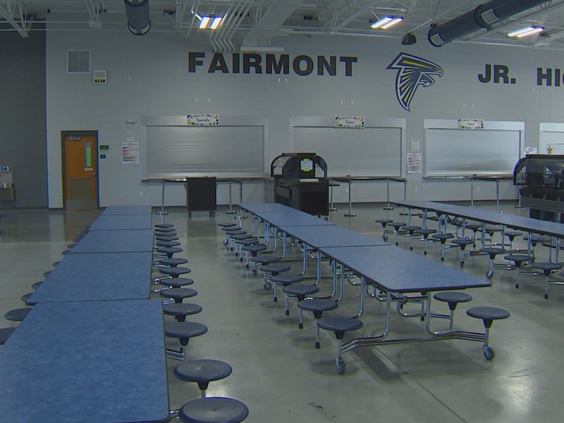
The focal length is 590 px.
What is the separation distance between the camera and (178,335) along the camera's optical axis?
3186 mm

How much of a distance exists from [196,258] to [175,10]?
732 cm

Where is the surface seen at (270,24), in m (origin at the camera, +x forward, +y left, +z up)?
(11.98, 0.23, 3.78)

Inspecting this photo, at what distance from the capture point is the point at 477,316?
12.4 feet

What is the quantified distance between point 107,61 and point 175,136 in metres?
2.23

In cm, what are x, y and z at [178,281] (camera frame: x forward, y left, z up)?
(466, 82, -55)

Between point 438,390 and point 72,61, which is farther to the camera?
point 72,61

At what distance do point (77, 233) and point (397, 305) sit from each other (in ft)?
22.0

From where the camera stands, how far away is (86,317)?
2652mm

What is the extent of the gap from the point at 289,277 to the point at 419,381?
166 centimetres

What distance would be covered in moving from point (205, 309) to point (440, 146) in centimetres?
1156

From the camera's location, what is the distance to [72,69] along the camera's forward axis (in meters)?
13.3

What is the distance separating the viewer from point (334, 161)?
1453cm

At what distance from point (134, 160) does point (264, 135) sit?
10.2 feet

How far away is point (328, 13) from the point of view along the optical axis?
13581mm

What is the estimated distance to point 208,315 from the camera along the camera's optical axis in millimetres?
4877

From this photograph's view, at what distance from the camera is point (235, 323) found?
4.66 meters

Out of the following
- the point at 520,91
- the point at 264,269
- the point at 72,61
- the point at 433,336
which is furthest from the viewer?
the point at 520,91

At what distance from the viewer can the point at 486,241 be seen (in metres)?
9.02

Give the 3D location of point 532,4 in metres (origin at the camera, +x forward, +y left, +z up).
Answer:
(8.17, -3.46, 2.86)

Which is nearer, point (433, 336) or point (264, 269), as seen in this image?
point (433, 336)

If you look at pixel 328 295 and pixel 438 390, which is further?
pixel 328 295

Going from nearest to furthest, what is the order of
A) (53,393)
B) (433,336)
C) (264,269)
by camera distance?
(53,393)
(433,336)
(264,269)
